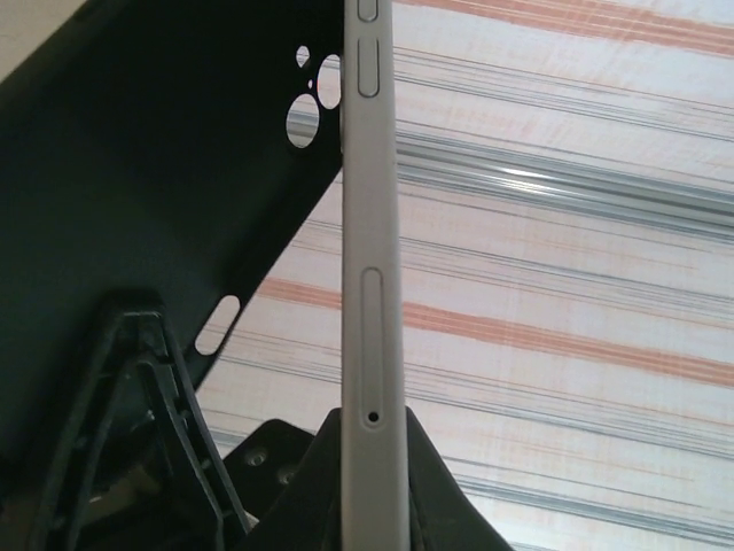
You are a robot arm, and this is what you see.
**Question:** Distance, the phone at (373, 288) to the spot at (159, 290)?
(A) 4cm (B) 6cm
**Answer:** B

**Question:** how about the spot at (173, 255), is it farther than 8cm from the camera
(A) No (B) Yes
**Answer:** B

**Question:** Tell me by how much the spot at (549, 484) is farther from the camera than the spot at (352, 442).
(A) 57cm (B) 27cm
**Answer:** A

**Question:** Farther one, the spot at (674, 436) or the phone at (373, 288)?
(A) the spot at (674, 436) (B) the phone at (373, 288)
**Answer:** A

